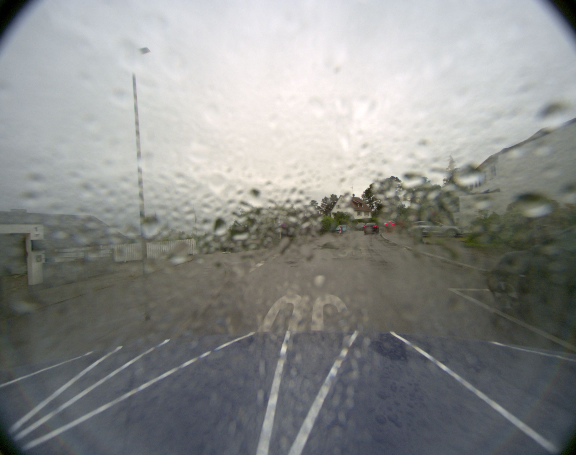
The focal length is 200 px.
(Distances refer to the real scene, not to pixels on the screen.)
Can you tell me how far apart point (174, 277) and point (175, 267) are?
6.81 feet

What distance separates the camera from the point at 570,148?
17.2m

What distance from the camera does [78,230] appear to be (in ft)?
51.3

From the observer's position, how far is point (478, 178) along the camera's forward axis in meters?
25.1

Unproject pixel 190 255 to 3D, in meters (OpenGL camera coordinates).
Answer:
(-6.43, -1.70, -13.21)

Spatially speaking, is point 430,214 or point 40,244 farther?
point 430,214

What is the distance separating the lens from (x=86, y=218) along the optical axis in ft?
58.3

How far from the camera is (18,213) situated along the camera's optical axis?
14387 mm

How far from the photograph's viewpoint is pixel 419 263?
12.6 metres

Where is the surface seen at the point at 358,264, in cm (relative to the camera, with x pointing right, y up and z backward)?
(296, -146, -858)

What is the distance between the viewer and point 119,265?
11749 millimetres

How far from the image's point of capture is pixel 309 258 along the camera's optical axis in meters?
10.7

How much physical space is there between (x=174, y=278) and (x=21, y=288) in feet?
11.0

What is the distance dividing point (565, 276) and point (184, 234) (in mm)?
17841

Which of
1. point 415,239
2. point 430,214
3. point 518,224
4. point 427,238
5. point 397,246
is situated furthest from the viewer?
point 430,214

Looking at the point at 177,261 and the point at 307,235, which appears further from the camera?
the point at 307,235

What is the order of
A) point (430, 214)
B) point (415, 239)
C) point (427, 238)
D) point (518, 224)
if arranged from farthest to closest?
1. point (430, 214)
2. point (427, 238)
3. point (415, 239)
4. point (518, 224)

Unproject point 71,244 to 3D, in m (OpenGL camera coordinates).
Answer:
(-14.79, -1.04, -13.73)

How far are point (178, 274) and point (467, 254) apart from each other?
12.7 m

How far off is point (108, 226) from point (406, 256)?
24.0 m

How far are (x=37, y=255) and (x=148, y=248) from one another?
436cm

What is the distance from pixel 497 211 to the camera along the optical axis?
19683mm

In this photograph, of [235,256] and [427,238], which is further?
[427,238]
